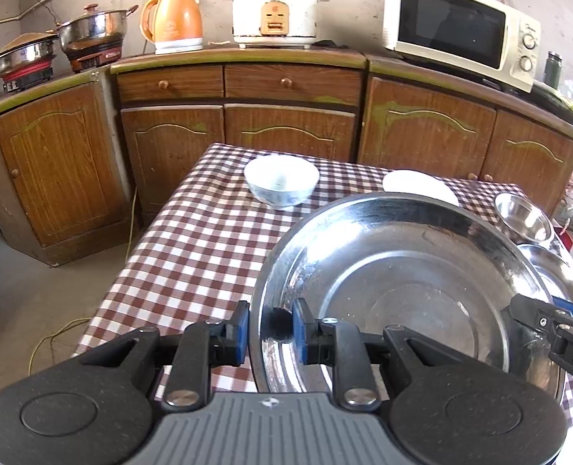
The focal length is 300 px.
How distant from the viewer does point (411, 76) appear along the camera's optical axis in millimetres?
644

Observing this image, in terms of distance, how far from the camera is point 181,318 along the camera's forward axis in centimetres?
35.1

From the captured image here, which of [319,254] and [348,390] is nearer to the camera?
[348,390]

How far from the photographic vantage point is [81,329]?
0.769 metres

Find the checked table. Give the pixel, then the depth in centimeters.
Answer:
[201,238], 46.9 centimeters

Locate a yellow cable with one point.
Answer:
(55, 335)

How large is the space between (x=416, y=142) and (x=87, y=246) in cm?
119.8

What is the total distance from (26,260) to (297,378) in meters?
1.415

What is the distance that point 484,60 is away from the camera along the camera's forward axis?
24.24 inches

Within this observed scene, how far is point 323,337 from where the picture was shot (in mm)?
102

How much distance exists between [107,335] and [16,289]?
1021 mm

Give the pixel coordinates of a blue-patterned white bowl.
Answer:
(281, 181)

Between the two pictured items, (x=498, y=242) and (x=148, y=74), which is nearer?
(x=498, y=242)

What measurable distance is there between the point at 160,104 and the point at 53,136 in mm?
382

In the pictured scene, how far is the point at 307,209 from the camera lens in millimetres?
548

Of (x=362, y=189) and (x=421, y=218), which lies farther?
(x=362, y=189)

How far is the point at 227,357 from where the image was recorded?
0.314 feet

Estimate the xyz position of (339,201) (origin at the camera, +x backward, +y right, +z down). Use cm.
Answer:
(-20.0, 3.5, -2.0)

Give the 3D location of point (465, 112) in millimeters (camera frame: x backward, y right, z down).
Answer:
(-666, 488, -325)

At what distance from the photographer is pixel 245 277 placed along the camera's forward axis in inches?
16.42
